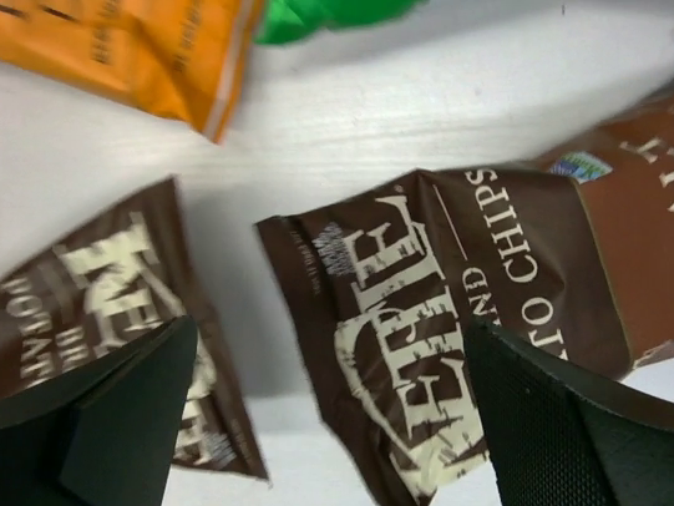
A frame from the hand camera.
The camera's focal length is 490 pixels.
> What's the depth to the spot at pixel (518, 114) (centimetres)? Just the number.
30.4
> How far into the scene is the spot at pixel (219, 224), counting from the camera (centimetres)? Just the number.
32.5
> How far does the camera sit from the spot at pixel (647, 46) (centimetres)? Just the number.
29.4
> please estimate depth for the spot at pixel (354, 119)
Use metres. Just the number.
0.310
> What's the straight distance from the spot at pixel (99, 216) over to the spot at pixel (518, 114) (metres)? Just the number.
0.258
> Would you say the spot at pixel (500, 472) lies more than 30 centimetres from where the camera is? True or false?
False
